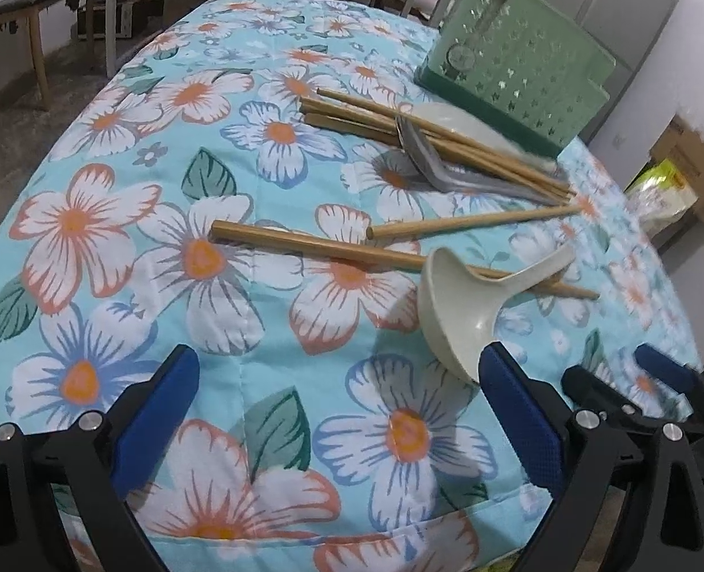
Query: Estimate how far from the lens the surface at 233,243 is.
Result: 0.132 m
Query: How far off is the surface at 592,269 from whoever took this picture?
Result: 0.220 m
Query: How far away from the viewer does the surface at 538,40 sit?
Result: 0.214 m
